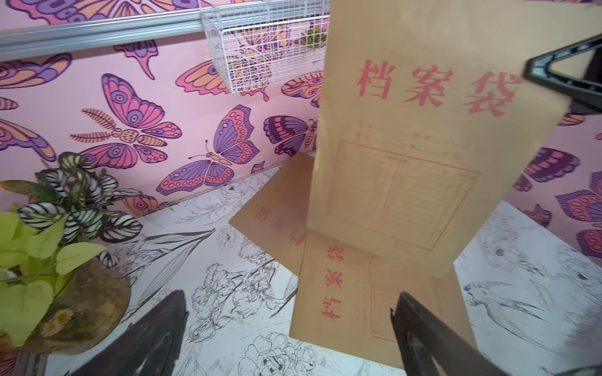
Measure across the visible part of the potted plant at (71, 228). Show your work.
Physical size ≈ 31.2 cm
Opposite edges: (71, 153), (71, 353)
Size in the image = 353 − 153 = 200 px
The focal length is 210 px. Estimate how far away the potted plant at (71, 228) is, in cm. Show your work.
Distance from the camera = focal length × physical size / size in the image = 210 × 31.2 / 200 = 32.8 cm
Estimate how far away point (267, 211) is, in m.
0.586
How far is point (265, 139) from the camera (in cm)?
64.6
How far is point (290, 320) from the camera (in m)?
0.421
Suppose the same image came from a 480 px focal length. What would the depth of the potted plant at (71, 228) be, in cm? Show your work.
Distance from the camera = focal length × physical size / size in the image = 480 × 31.2 / 200 = 74.9 cm
